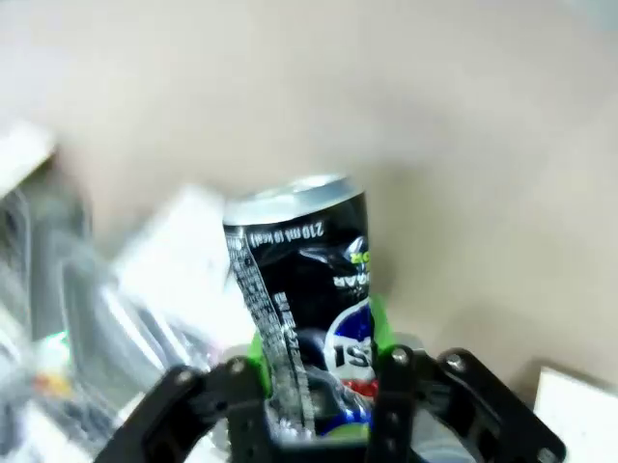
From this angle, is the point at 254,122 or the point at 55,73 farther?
the point at 55,73

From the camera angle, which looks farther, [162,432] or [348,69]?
[348,69]

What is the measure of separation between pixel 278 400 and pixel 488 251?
8.33 inches

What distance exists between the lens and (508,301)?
0.851 feet

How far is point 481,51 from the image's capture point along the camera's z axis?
0.22m

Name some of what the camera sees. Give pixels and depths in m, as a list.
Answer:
- black can [303, 310]: 0.104 m

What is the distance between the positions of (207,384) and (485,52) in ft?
0.90

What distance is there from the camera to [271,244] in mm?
99

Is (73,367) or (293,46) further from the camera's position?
(73,367)

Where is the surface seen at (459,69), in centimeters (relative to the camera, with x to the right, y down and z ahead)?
(11.3, -12.6, 22.7)

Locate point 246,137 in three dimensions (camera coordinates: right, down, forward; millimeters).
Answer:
(-53, -86, 289)

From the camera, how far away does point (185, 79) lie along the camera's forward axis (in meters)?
0.29

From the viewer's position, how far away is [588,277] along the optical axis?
0.23 m

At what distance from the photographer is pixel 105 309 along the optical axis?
346 millimetres

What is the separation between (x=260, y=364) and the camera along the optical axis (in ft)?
0.36

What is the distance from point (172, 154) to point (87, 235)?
17.1 cm

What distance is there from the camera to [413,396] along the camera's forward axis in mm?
84

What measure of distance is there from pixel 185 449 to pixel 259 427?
0.106ft
